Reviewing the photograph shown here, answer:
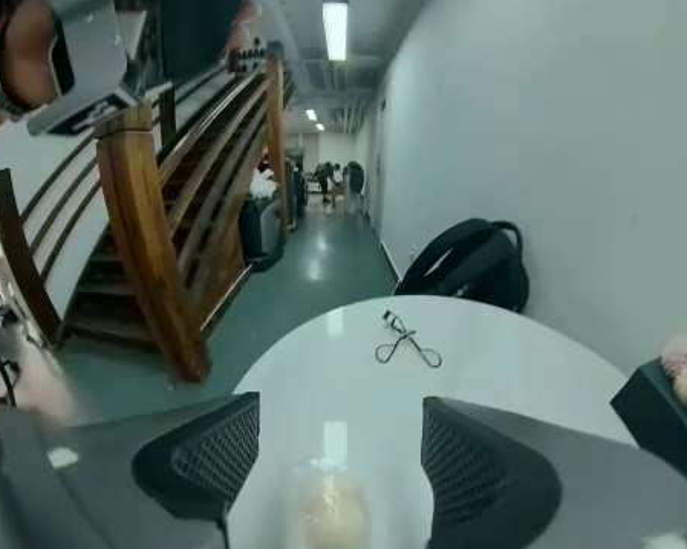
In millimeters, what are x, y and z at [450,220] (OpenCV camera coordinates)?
(491, -249, 996)

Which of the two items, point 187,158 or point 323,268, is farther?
point 323,268

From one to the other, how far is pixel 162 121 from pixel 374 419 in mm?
3361

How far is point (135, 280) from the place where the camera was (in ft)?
2.283

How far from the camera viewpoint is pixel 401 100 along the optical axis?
1.770 meters

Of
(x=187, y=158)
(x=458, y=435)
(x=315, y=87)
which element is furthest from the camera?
(x=315, y=87)

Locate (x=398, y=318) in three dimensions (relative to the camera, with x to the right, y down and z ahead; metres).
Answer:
(0.083, 0.067, 0.338)

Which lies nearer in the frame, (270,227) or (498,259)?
(498,259)

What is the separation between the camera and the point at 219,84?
9.662ft

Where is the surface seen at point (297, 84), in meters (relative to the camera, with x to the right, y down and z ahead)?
(-0.718, -3.011, 3.061)

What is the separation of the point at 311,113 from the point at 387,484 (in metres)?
4.361

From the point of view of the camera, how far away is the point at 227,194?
148.4cm

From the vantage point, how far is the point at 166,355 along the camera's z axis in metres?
0.869

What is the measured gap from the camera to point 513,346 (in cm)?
28.3

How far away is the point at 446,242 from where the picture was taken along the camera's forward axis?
2.108ft

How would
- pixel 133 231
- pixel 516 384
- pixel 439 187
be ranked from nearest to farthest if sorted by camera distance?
pixel 516 384 < pixel 133 231 < pixel 439 187

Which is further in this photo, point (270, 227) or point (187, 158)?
point (270, 227)

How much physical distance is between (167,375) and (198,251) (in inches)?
29.72

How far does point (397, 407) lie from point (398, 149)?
222.0 cm

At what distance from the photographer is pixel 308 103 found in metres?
3.314

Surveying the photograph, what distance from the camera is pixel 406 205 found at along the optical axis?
5.696ft

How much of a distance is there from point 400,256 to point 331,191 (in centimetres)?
229.9

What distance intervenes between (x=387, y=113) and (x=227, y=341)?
2755 millimetres
